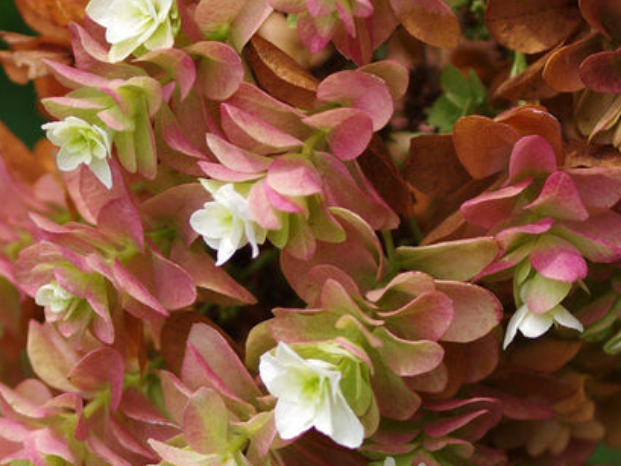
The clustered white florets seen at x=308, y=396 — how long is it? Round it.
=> My estimate is 2 cm.
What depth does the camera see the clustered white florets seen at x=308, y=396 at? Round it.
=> Somewhere near 27 cm.
